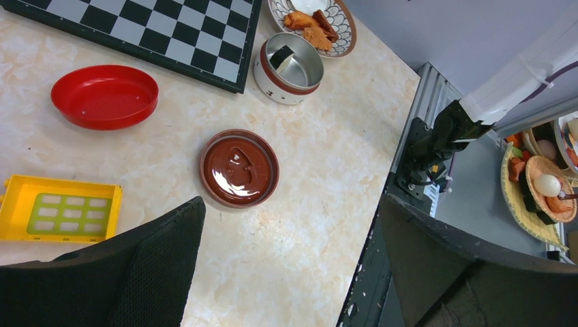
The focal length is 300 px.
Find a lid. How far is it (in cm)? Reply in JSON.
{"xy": [239, 166], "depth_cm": 43.3}
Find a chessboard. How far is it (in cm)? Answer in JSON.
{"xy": [191, 35], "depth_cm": 45.3}
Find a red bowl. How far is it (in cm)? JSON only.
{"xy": [103, 95], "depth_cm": 37.4}
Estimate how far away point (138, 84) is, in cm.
39.2
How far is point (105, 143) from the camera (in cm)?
36.6
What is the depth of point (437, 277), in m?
0.090
